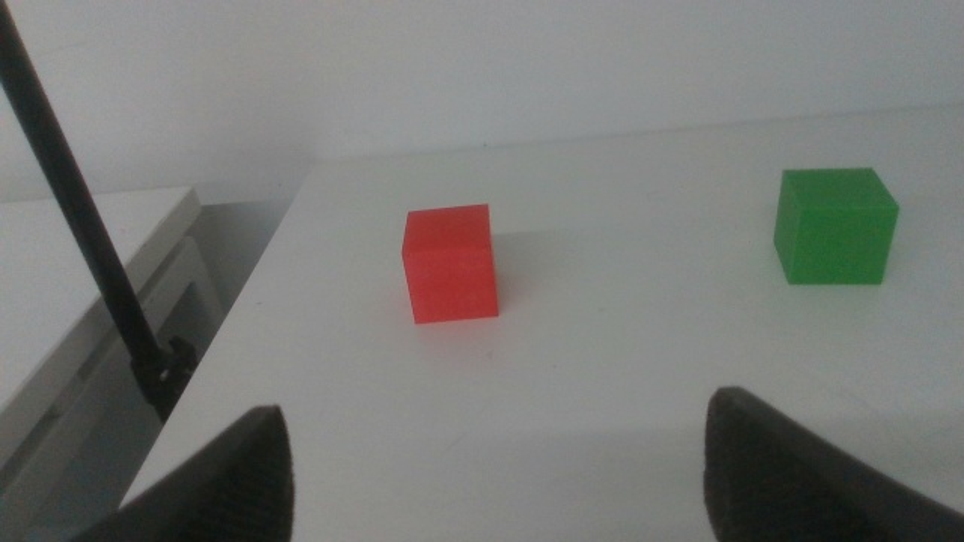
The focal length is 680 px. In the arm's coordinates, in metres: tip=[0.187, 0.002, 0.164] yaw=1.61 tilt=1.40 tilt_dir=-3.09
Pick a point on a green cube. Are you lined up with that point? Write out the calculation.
Green cube: pixel (836, 225)
Going straight down, the gripper lands: below the picture
Error right in the picture ≈ 0.189 m
Error up in the picture ≈ 0.257 m
Picture right, in the arm's axes = (cos(yaw), sin(yaw)) = (cos(1.61), sin(1.61)) = (-0.039, 0.999)
Picture up, in the arm's axes = (-sin(yaw), cos(yaw)) = (-0.999, -0.039)
Move = error right · picture right + error up · picture up = 0.189 · (-0.039, 0.999) + 0.257 · (-0.999, -0.039) = (-0.264, 0.179) m
Goal = tip + move = (0.187, 0.002) + (-0.264, 0.179) = (-0.077, 0.181) m
Distance to move = √((-0.264)² + 0.179²) = 0.319 m
Lined up (within 0.02 m)? 0.319 ≥ 0.02, so no
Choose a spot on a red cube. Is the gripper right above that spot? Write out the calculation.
Red cube: pixel (454, 262)
Going straight down, the gripper lands: below the picture
Error right in the picture ≈ -0.027 m
Error up in the picture ≈ 0.257 m
Picture right, in the arm's axes = (cos(yaw), sin(yaw)) = (cos(1.61), sin(1.61)) = (-0.039, 0.999)
Picture up, in the arm's axes = (-sin(yaw), cos(yaw)) = (-0.999, -0.039)
Move = error right · picture right + error up · picture up = -0.027 · (-0.039, 0.999) + 0.257 · (-0.999, -0.039) = (-0.256, -0.037) m
Goal = tip + move = (0.187, 0.002) + (-0.256, -0.037) = (-0.069, -0.035) m
Distance to move = √((-0.256)² + (-0.037)²) = 0.259 m
Lined up (within 0.02 m)? 0.259 ≥ 0.02, so no
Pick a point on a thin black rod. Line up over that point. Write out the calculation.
Thin black rod: pixel (83, 226)
Going straight down, the gripper lands: below the picture
Error right in the picture ≈ -0.257 m
Error up in the picture ≈ 0.295 m
Picture right, in the arm's axes = (cos(yaw), sin(yaw)) = (cos(1.61), sin(1.61)) = (-0.039, 0.999)
Picture up, in the arm's axes = (-sin(yaw), cos(yaw)) = (-0.999, -0.039)
Move = error right · picture right + error up · picture up = -0.257 · (-0.039, 0.999) + 0.295 · (-0.999, -0.039) = (-0.285, -0.268) m
Goal = tip + move = (0.187, 0.002) + (-0.285, -0.268) = (-0.098, -0.266) m
Distance to move = √((-0.285)² + (-0.268)²) = 0.391 m
Lined up before the move (within 0.02 m)? 0.391 ≥ 0.02, so no
